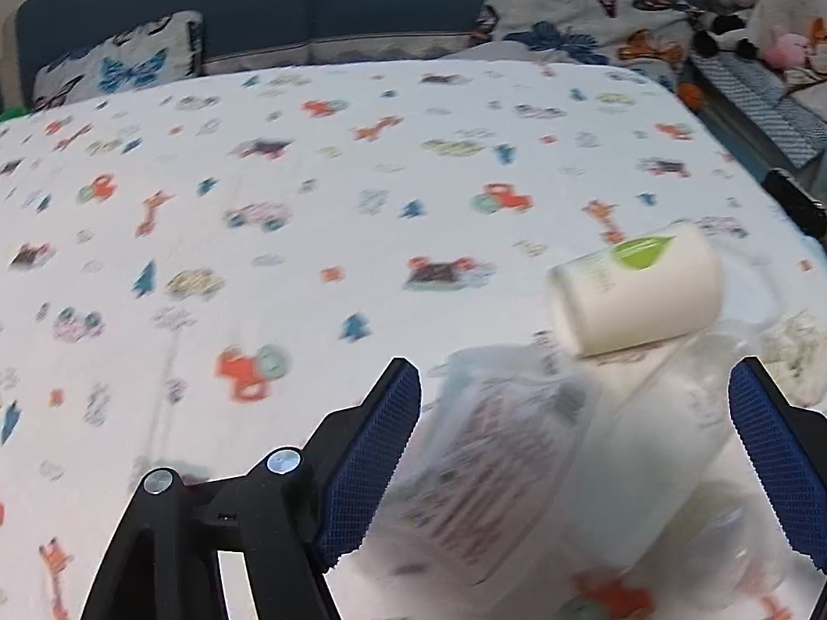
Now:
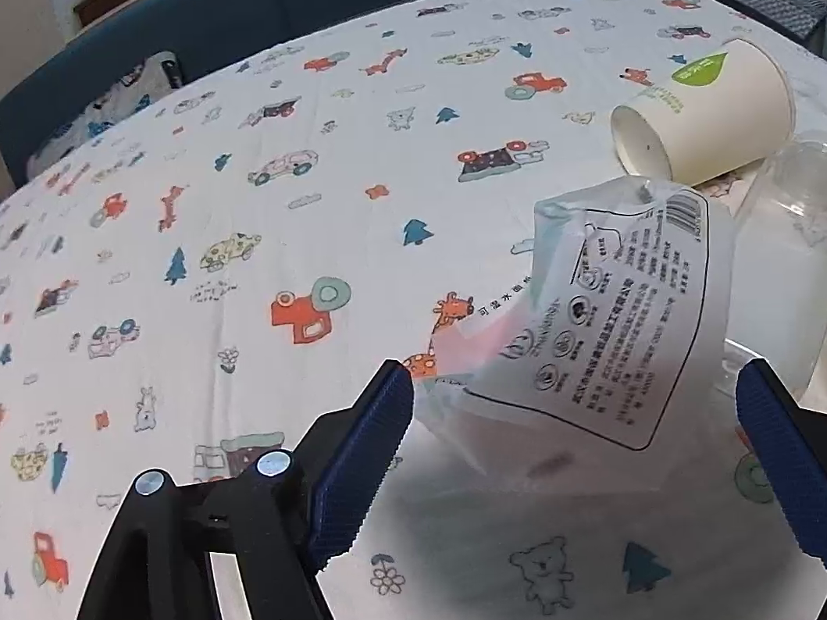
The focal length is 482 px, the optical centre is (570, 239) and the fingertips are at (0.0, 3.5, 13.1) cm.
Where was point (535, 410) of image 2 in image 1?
[402, 534]
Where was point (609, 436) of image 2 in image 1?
[455, 566]
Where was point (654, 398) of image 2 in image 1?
[497, 548]
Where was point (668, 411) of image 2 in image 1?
[507, 560]
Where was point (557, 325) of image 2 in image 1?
[430, 483]
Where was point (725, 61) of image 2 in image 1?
[667, 246]
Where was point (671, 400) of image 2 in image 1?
[511, 553]
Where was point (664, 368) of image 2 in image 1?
[511, 530]
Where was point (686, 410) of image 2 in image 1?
[524, 560]
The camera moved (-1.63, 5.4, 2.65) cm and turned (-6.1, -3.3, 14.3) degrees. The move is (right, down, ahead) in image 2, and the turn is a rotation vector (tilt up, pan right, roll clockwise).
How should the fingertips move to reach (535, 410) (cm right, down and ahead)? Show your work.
Same point in image 1: (402, 534)
Lens distortion: too large to triangulate
Depth by eye ~ 12.7 cm
Right of the camera ~ -1.0 cm
Down from the camera ~ 4.7 cm
From the fingertips = (right, down, depth) - fingertips = (-1.0, 4.7, 12.7) - (0.0, 3.5, 13.1) = (-1.0, 1.2, -0.4) cm
Is that point where the fingertips would close? maybe
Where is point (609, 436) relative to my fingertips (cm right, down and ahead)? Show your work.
Same point in image 1: (455, 566)
Lens distortion: too large to triangulate
Depth by eye ~ 13.1 cm
Right of the camera ~ 1.1 cm
Down from the camera ~ 5.7 cm
From the fingertips = (right, down, depth) - fingertips = (1.1, 5.7, 13.1) - (0.0, 3.5, 13.1) = (1.1, 2.2, 0.0) cm
Is that point where the fingertips would close? no
